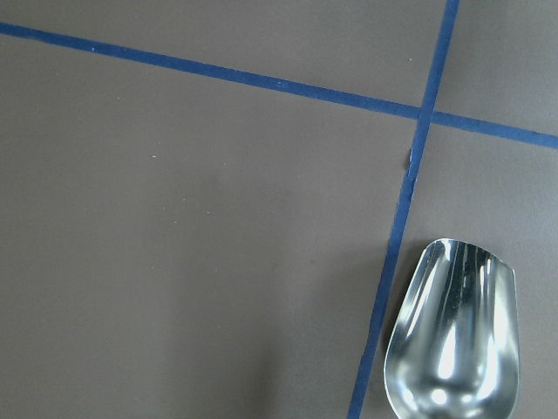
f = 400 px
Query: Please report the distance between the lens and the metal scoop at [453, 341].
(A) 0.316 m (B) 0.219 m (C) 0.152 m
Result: A
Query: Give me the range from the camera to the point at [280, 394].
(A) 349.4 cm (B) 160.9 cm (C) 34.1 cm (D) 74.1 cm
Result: C
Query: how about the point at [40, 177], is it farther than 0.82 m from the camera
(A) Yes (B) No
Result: B
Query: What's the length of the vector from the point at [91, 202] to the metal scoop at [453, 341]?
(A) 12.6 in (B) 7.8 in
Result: A
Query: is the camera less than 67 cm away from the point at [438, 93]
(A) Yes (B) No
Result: A
